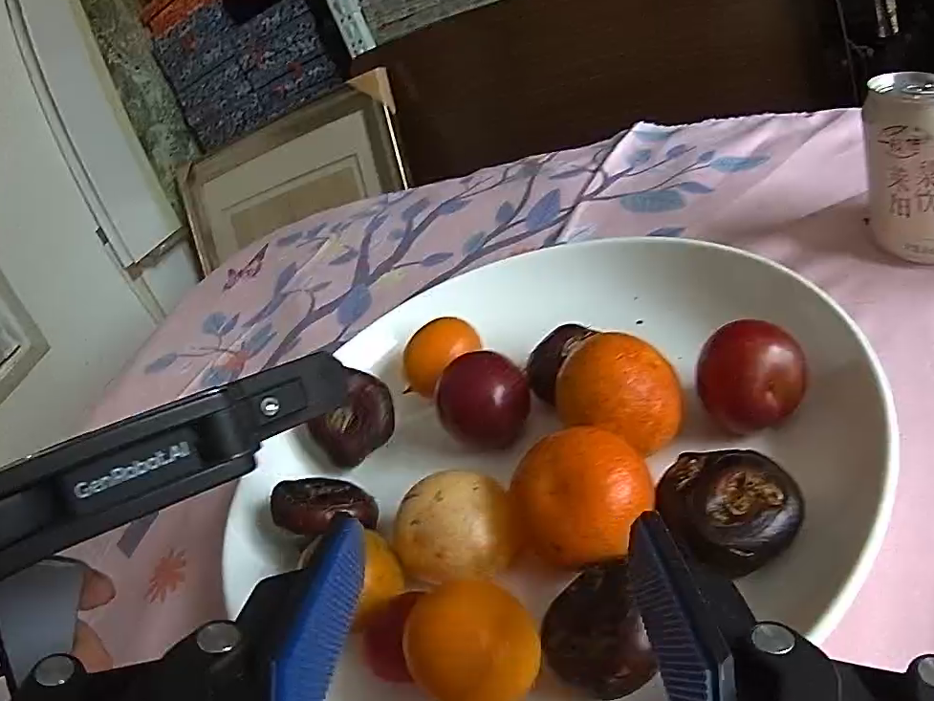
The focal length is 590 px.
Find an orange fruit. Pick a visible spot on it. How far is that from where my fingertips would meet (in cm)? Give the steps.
Where the fingertips would meet: pixel (504, 538), depth: about 12.9 cm
Orange fruit: pixel (582, 485), depth: about 16.4 cm
Forward = object depth - fingertip depth = 16.4 - 12.9 = 3.5 cm
Right of the fingertips: about 2.3 cm
Down from the fingertips: about -0.5 cm
Straight-line distance = sqrt(forward^2 + right^2 + down^2) = sqrt(3.5^2 + 2.3^2 + (-0.5)^2) = 4.2 cm
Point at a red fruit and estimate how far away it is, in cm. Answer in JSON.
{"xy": [752, 368], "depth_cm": 18.6}
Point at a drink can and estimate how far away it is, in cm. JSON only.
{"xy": [917, 122], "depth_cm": 20.2}
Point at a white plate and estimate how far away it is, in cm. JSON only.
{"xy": [667, 291], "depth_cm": 27.1}
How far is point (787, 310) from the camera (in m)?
0.218
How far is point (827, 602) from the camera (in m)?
0.120
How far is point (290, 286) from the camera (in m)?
0.487
